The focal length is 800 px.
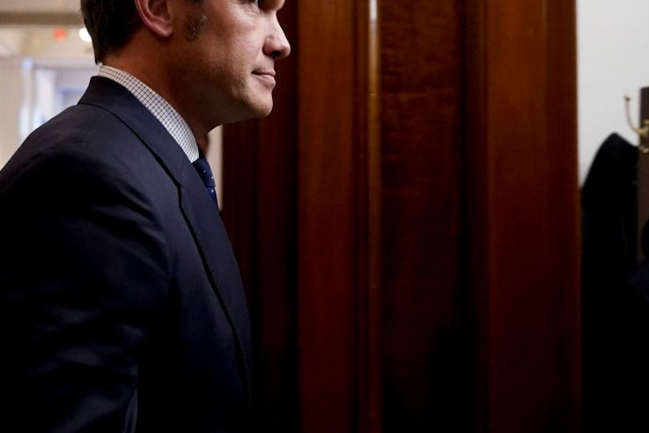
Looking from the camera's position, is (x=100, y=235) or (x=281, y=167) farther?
(x=281, y=167)

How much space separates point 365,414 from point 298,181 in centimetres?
45

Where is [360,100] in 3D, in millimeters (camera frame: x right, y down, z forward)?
(67, -217, 1475)

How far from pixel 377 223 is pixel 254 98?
0.41 metres

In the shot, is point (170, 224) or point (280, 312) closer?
point (170, 224)

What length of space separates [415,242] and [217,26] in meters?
0.59

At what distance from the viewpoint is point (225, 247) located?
1.12 m

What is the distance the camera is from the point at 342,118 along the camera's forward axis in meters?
1.49

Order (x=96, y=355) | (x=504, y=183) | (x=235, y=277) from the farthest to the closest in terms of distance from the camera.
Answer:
1. (x=504, y=183)
2. (x=235, y=277)
3. (x=96, y=355)

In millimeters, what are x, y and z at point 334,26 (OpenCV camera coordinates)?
(18, -357, 1492)

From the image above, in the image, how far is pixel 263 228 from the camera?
1.57m

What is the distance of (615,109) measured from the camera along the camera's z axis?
2036 millimetres

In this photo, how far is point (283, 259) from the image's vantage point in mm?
1564

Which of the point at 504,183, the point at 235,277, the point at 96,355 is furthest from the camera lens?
the point at 504,183

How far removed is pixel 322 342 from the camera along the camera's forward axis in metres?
1.50

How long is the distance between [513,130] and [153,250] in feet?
2.57

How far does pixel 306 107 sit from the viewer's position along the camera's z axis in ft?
4.91

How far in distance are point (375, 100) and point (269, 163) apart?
246mm

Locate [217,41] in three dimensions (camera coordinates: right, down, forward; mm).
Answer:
(-155, -253, 1154)

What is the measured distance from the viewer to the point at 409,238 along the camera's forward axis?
5.00ft

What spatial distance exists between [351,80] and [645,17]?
0.98m

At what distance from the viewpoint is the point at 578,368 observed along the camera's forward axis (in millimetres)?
1476
